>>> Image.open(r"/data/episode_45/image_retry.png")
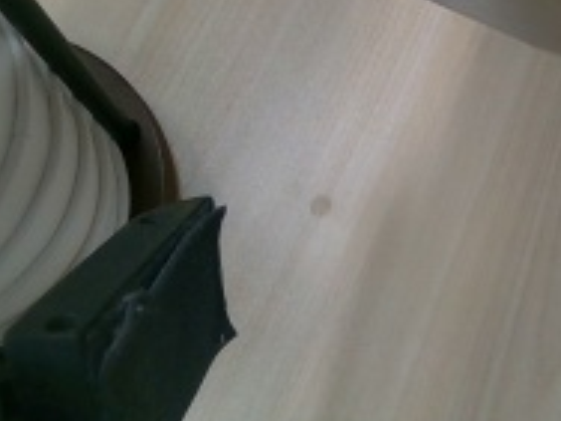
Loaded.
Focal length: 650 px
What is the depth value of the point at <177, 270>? It's 8.1 cm away.
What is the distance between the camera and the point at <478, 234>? Maybe 19.0 cm.
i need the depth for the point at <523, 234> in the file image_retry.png Its depth is about 18.8 cm.
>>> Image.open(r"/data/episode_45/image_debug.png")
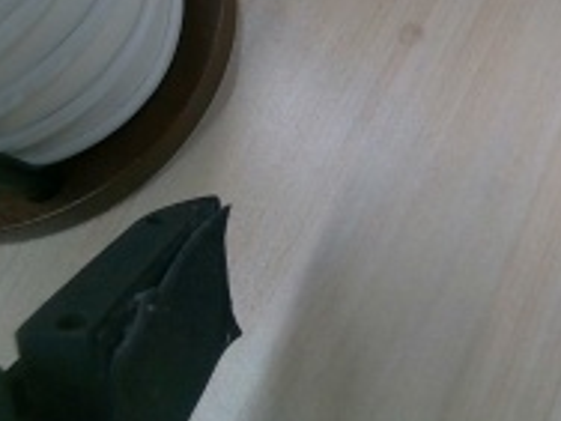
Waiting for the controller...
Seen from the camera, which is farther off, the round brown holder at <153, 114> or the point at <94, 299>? The round brown holder at <153, 114>, I'd say.
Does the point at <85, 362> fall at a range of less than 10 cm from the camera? yep
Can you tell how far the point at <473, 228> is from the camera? It's roughly 14.6 cm from the lens.
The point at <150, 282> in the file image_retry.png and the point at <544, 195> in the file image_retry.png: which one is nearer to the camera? I'd say the point at <150, 282> in the file image_retry.png.
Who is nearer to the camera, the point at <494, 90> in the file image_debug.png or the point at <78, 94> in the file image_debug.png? Going with the point at <78, 94> in the file image_debug.png.
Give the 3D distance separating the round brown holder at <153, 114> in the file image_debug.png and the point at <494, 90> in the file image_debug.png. My estimate is 7.9 cm.
